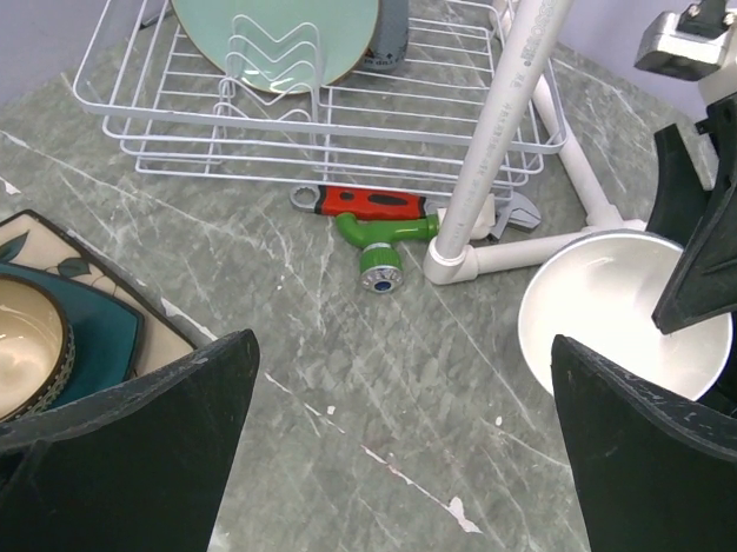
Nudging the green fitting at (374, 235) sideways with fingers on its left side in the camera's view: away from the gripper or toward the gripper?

toward the gripper

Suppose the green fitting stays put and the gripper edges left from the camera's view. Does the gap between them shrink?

yes

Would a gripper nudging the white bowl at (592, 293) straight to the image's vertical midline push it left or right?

left

